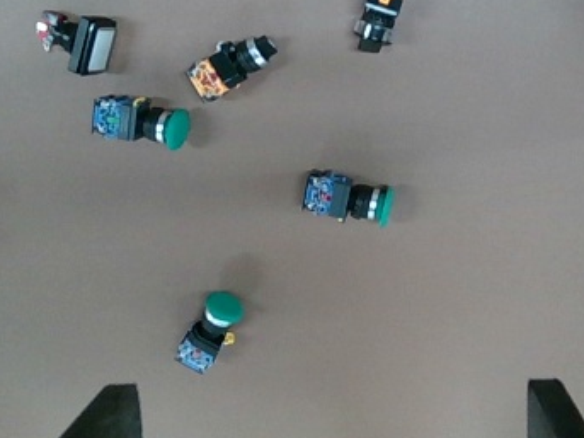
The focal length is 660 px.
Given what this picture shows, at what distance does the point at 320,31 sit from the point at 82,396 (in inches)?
18.11

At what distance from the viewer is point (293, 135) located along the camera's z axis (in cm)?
60.7

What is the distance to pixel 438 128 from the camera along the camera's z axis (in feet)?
1.91

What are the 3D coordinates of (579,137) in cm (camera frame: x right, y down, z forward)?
(25.9, -7.3, 56.2)

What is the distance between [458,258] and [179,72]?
312 mm

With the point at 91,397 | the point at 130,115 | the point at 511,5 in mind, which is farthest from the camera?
the point at 91,397

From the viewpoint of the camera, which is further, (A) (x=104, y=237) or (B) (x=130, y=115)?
(A) (x=104, y=237)

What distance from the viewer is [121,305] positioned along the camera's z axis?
70.0 cm

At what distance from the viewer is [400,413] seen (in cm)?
69.3

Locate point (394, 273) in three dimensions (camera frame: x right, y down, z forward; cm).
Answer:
(10.0, 5.2, 63.9)

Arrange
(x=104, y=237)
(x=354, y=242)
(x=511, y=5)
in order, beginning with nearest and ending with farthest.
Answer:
1. (x=511, y=5)
2. (x=354, y=242)
3. (x=104, y=237)

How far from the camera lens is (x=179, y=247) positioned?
0.67 metres

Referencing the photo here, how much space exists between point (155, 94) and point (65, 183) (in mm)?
129

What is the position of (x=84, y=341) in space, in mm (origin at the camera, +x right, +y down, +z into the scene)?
(-210, 123, 723)

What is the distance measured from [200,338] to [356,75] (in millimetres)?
295

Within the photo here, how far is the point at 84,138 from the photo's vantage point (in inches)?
25.32

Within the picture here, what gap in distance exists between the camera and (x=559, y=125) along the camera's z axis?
0.56 m

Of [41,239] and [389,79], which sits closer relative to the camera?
[389,79]

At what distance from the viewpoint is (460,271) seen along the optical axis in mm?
627

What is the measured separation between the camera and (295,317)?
67.3 cm

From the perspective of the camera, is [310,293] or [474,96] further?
[310,293]

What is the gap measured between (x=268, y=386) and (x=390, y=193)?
9.95 inches

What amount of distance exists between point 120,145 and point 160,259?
0.390ft
